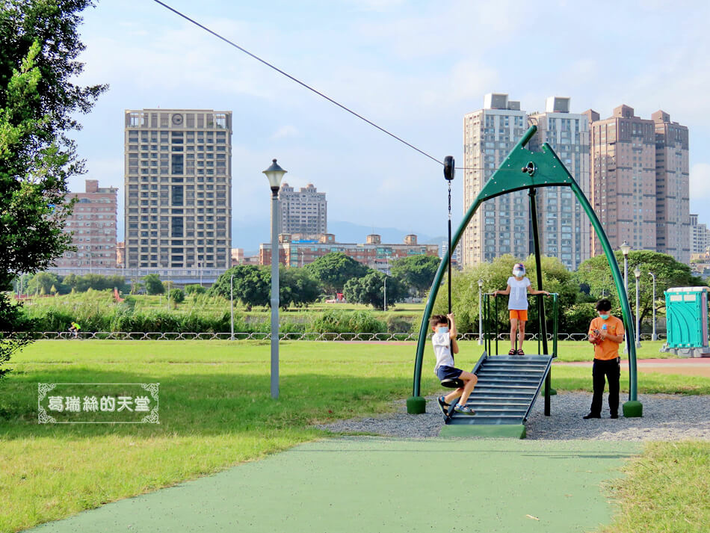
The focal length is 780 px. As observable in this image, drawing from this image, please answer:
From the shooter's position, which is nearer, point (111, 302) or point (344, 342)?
point (344, 342)

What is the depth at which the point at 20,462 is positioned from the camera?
29.5 feet

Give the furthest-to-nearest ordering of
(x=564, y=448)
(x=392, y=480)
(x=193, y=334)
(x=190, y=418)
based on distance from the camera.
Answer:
(x=193, y=334), (x=190, y=418), (x=564, y=448), (x=392, y=480)

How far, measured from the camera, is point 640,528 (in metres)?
5.91

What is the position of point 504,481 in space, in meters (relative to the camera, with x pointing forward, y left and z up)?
(7.78, -1.50, -2.14)

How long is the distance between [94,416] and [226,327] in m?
37.7

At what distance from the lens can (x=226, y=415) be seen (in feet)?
44.1

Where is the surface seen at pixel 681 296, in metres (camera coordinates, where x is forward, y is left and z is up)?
(32.19, -13.51, -1.24)

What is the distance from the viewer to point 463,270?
190 feet

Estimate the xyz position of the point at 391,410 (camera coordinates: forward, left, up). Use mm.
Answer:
(14641, -681, -2712)

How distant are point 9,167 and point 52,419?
13.7 feet

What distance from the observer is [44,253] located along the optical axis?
42.6 feet

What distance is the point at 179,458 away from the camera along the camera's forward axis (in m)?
9.09

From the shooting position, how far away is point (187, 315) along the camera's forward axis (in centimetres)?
5116

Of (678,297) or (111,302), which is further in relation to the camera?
(111,302)

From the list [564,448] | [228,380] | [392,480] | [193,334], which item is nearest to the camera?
[392,480]

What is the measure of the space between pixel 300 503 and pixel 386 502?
2.51 feet

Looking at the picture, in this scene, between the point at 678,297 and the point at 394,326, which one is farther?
the point at 394,326

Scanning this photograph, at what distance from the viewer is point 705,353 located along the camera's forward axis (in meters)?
32.4

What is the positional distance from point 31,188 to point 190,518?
7.60 metres

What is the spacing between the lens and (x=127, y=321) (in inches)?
1970

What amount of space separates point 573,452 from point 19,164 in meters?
9.48

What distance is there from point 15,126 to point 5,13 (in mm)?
2120
